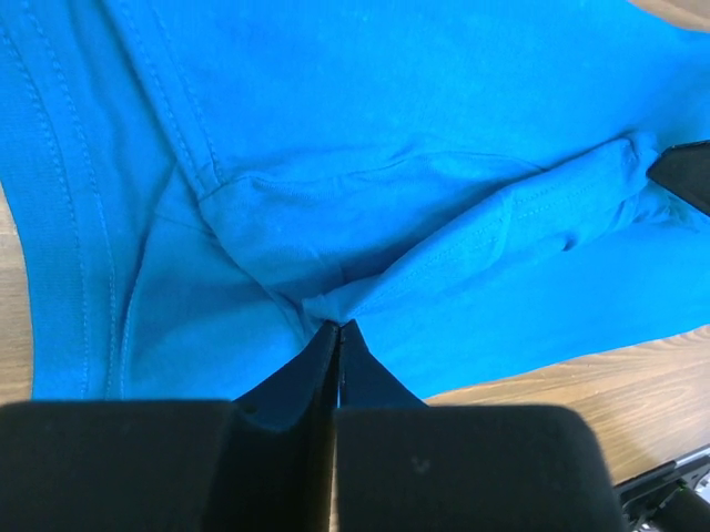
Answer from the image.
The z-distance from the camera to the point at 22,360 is 0.133 meters.
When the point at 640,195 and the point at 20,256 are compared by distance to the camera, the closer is the point at 20,256.
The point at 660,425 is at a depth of 0.420 meters.
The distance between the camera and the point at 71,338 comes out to 0.133 meters.
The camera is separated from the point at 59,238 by 0.120 meters.
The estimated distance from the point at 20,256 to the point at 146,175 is 0.042 meters.
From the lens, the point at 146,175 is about 0.122 meters away.
